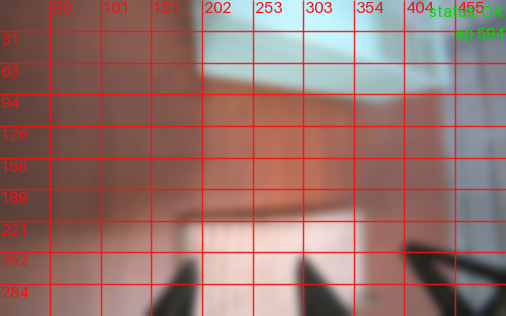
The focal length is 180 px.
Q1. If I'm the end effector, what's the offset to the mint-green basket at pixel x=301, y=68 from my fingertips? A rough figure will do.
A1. 49 mm to the right, 86 mm up and 123 mm forward in the gripper frame.

